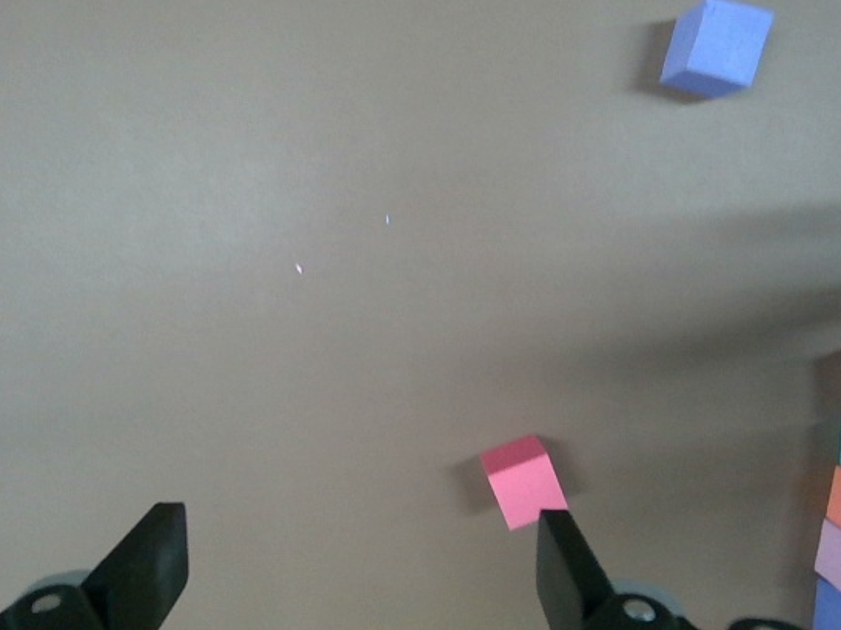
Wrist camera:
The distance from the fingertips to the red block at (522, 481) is 43.1 cm.
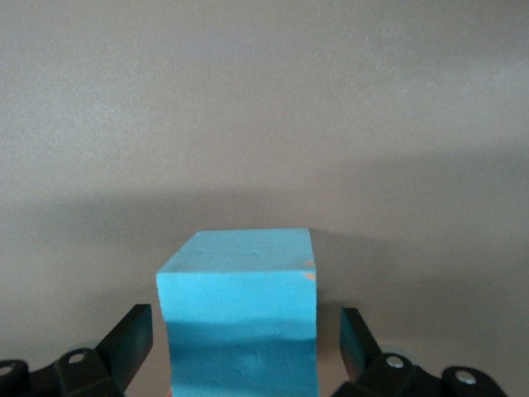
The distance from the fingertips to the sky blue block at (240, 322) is 4.4 cm.
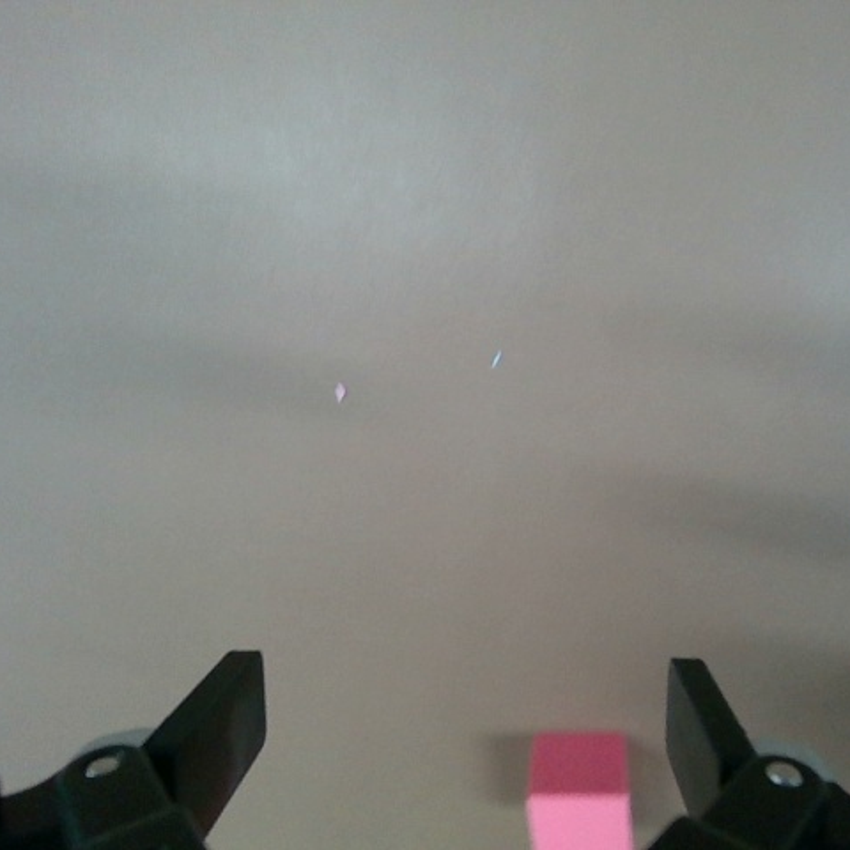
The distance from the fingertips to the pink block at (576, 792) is 29.8 cm.
